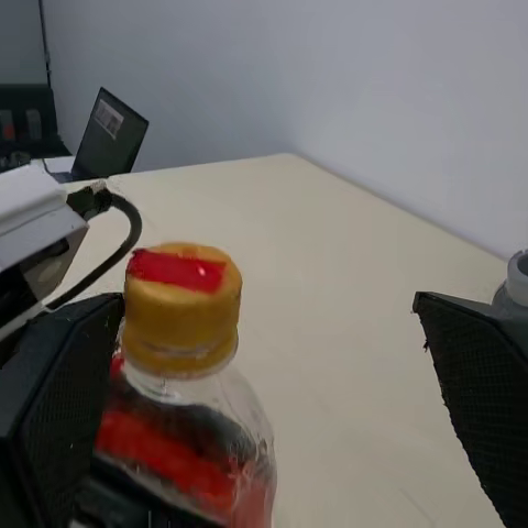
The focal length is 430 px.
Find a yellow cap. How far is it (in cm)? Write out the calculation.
Pixel: (180, 325)
Edge pixels: (175, 376), (186, 243)
Span in pixels = √((186 − 175)² + (376 − 243)²) = 133 px
Actual span ≈ 3.4 cm
Distance from the camera = focal length × actual span ÷ span in pixels = 430 × 3.4 ÷ 133 = 11.0 cm
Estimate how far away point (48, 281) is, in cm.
14.5
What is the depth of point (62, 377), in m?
0.07
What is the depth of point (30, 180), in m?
0.13
